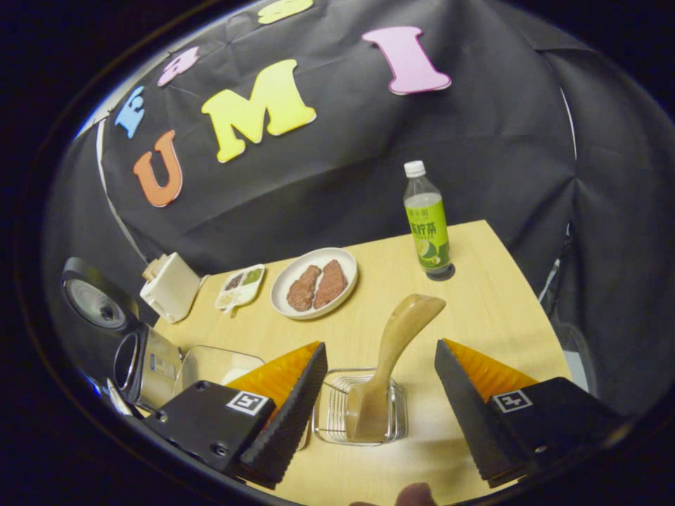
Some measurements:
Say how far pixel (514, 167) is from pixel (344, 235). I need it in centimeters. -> Around 58.2 centimeters, point to point.
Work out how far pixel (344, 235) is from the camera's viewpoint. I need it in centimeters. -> Depth: 71.5 centimeters.
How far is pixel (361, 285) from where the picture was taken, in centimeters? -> 43.8 centimeters, roughly.
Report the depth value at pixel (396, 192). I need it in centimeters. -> It's roughly 60.4 centimeters from the lens.
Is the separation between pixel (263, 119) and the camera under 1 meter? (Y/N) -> Y
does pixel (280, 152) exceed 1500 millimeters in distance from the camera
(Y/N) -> N
